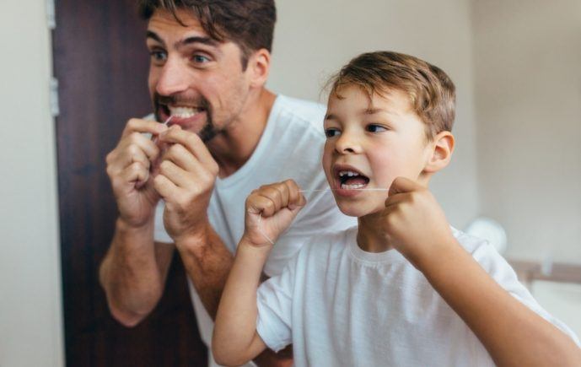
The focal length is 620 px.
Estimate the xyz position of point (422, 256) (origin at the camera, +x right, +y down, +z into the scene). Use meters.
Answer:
(0.14, 0.07, 0.65)

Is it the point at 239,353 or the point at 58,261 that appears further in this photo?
the point at 58,261

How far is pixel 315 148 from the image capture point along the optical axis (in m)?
1.11

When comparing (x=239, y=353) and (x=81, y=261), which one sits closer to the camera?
(x=239, y=353)

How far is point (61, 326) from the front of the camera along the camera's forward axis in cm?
149

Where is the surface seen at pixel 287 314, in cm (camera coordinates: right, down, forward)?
(0, 18, 85)

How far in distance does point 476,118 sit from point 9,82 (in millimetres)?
1749

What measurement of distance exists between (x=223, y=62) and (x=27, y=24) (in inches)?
21.0

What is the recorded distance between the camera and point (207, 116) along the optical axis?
3.81 ft

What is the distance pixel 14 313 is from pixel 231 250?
58 centimetres

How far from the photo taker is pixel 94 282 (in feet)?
5.07

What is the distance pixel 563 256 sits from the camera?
2334 mm

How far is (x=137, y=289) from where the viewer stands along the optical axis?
1187 millimetres

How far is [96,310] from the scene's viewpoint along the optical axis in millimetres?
1550

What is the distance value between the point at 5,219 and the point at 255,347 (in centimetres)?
82

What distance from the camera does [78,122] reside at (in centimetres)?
147

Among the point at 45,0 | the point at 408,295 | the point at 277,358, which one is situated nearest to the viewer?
the point at 408,295

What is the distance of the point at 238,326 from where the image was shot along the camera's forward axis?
2.64 feet

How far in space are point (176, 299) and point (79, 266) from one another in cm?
30

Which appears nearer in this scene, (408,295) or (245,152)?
(408,295)

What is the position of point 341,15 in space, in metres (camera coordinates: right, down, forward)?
(0.16, -0.53, 1.97)

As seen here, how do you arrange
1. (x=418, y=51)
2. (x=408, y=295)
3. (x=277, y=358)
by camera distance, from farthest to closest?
(x=418, y=51) > (x=277, y=358) > (x=408, y=295)

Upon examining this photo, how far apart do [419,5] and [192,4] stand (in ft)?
4.11
